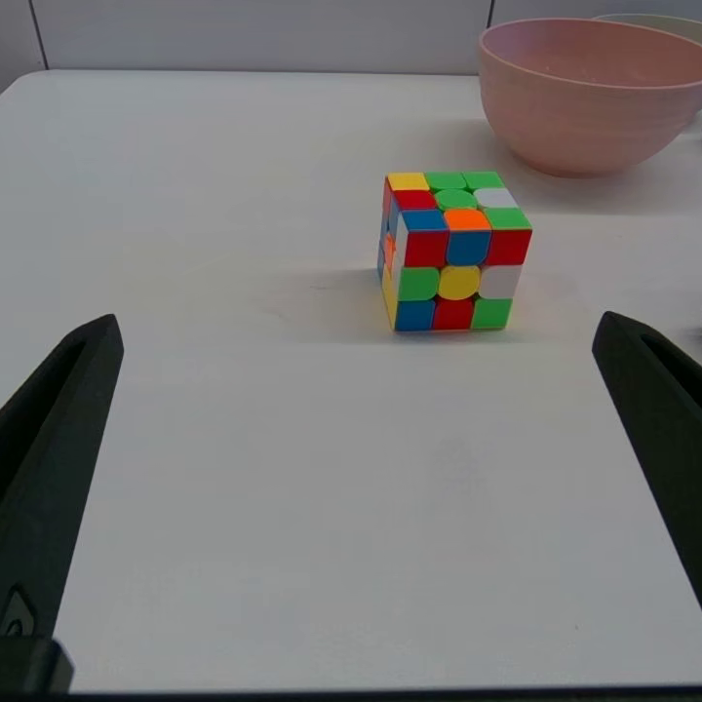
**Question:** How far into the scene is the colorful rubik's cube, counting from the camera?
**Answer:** 0.27 meters

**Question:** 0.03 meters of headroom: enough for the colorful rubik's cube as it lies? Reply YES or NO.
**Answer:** NO

